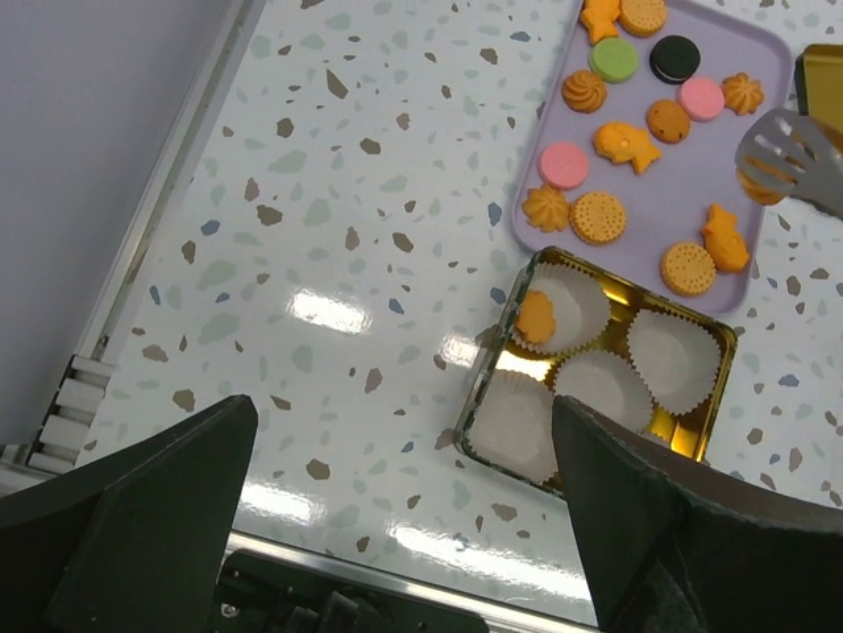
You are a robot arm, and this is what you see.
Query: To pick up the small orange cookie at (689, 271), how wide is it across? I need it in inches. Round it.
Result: Around 2 inches
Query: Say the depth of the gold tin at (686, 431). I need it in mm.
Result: Around 392 millimetres
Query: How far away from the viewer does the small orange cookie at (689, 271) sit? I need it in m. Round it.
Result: Around 0.44 metres
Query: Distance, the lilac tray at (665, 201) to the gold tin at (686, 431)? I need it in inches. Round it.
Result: Around 8 inches
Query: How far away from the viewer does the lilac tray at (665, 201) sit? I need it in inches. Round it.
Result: Around 18 inches
